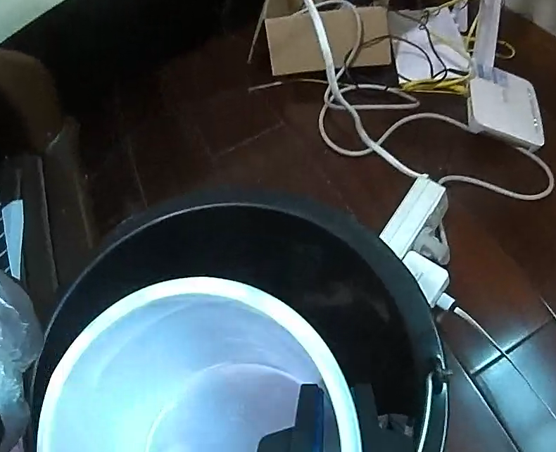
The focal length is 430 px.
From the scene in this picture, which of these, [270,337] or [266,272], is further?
[266,272]

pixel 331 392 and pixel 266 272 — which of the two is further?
pixel 266 272

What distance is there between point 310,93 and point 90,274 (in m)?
0.52

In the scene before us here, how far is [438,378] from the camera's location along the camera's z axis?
6.66 inches

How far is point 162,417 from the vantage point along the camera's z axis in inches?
5.12

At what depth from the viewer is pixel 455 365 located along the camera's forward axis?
1.303 feet

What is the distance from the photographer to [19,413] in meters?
0.12

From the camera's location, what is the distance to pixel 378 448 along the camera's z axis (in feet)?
0.26

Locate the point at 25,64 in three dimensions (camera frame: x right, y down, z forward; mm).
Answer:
(-398, -263, 560)

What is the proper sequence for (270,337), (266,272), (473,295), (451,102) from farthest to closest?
(451,102)
(473,295)
(266,272)
(270,337)

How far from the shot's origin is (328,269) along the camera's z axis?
0.26 metres

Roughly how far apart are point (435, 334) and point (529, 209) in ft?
1.28

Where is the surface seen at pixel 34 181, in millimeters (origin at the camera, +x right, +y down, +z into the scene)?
(-385, -82, 604)

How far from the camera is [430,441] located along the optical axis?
0.16 m

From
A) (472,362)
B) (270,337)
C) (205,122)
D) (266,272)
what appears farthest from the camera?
(205,122)

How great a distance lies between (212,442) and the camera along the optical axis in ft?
0.41

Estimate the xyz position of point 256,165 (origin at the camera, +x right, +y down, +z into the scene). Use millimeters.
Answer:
(-31, -87, 617)

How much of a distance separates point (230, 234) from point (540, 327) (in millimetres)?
350

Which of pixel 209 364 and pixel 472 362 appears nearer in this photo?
pixel 209 364

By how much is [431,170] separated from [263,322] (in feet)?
1.61

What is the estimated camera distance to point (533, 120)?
0.53 meters

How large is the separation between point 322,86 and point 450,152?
0.812 feet

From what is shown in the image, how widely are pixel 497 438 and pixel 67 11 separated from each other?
0.91 m
